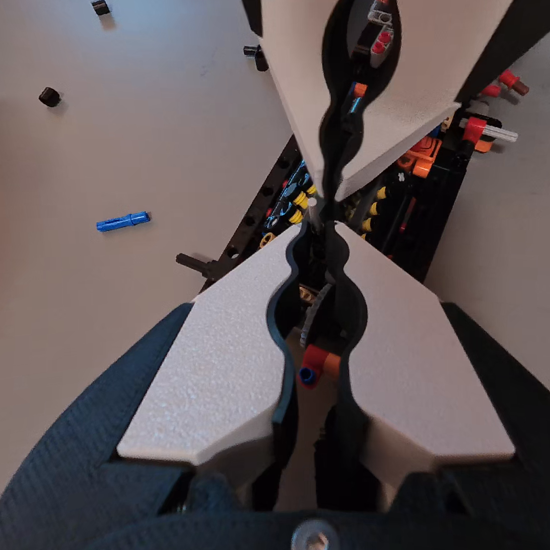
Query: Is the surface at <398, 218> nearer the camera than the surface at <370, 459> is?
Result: no
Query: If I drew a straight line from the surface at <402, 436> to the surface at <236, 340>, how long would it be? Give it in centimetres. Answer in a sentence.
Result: The surface at <402, 436> and the surface at <236, 340> sit about 3.8 centimetres from each other.
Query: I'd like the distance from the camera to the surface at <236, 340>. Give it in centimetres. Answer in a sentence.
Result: The camera sees the surface at <236, 340> at a depth of 8.6 centimetres.
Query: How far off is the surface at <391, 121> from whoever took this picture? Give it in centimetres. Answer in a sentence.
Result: The surface at <391, 121> is at a depth of 11.2 centimetres.
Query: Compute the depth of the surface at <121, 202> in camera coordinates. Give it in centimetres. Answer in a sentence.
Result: The camera is separated from the surface at <121, 202> by 21.4 centimetres.
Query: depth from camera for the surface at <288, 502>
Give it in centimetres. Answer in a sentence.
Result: In camera coordinates, the surface at <288, 502> has a depth of 15.4 centimetres.
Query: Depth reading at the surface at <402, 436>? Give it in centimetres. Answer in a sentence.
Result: The surface at <402, 436> appears at a camera distance of 6.4 centimetres.
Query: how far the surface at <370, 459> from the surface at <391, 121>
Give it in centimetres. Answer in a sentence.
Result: A straight line from the surface at <370, 459> to the surface at <391, 121> would be 8.9 centimetres long.
